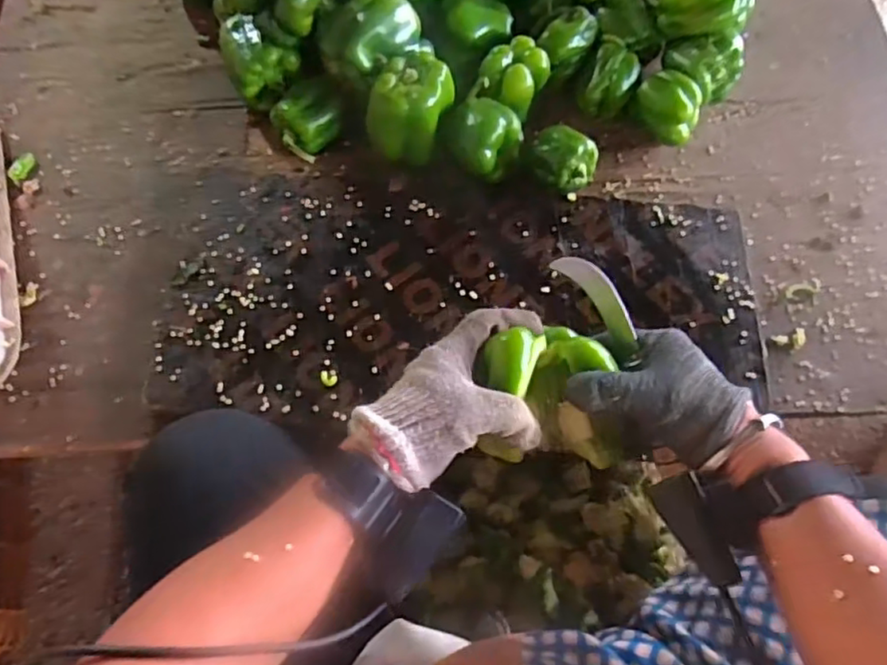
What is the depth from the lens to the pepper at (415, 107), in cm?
62.7
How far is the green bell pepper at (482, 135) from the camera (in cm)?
62.4
